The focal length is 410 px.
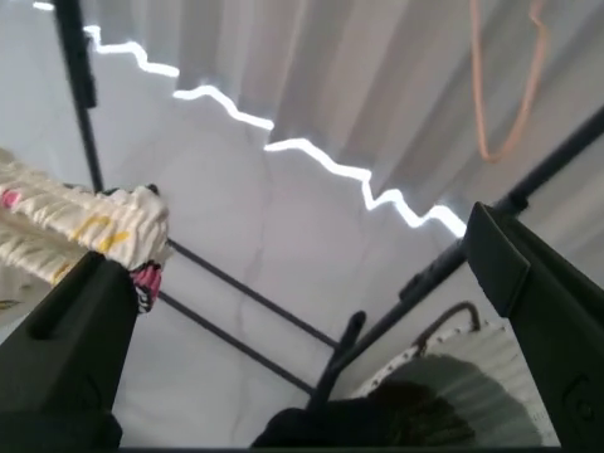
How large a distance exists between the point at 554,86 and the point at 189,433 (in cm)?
118.6

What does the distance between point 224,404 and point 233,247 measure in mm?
437

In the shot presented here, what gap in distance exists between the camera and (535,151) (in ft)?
3.687

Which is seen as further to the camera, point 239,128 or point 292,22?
point 239,128

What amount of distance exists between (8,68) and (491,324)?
1.606 m

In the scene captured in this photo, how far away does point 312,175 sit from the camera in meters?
1.421

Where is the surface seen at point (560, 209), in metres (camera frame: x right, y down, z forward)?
(0.749, -0.049, 1.204)

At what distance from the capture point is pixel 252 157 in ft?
4.573

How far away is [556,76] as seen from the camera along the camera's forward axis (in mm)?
969

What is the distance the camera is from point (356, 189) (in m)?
1.440

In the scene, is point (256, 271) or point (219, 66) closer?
point (256, 271)

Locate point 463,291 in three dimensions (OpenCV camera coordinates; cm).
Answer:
(50.9, 20.5, 130.6)

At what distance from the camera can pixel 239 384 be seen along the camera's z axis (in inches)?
39.36

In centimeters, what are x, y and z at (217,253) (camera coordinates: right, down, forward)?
(-25.0, 7.9, 118.0)

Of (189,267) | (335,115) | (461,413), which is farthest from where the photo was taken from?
(335,115)

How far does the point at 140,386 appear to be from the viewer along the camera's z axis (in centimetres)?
94.1

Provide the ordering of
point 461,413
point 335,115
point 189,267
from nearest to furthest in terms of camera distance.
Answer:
1. point 461,413
2. point 189,267
3. point 335,115

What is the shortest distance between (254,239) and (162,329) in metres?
0.375

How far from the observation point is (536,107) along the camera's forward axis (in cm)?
104.1

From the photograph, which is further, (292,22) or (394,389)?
(292,22)

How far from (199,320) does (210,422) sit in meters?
0.248

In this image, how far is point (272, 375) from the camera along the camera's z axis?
1031 mm

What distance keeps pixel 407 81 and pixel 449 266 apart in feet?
2.367
